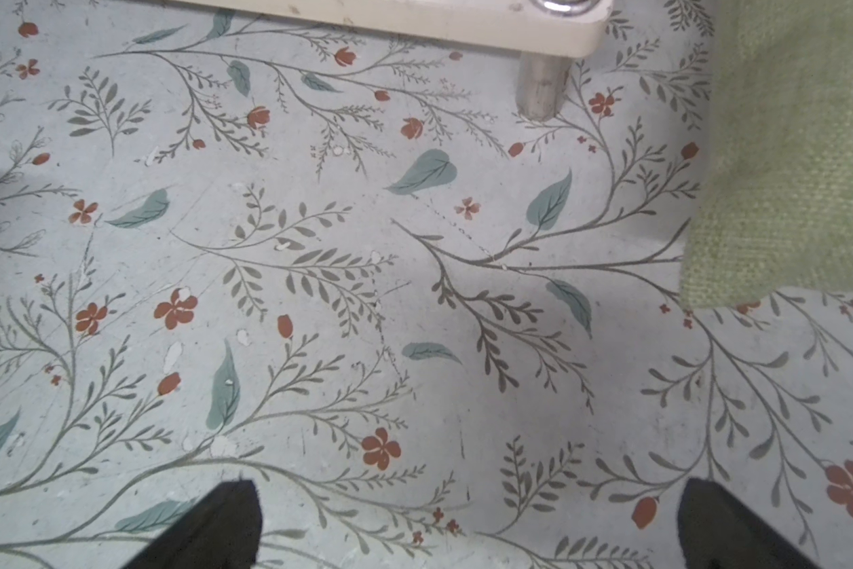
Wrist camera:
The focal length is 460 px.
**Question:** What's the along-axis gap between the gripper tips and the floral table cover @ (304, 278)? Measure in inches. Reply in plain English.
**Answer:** In the pointing direction, the distance still to close between the jaws and the floral table cover @ (304, 278) is 4.5 in.

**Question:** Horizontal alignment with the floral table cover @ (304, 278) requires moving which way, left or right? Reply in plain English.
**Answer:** Relative to my fingers, the floral table cover @ (304, 278) is on my left.

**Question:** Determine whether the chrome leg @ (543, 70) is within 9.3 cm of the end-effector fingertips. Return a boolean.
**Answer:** false

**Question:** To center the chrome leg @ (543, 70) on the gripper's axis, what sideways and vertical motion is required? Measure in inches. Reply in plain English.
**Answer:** The alignment correction needed for the chrome leg @ (543, 70) in the gripper's own frame is 1.3 in right and 2.5 in up.

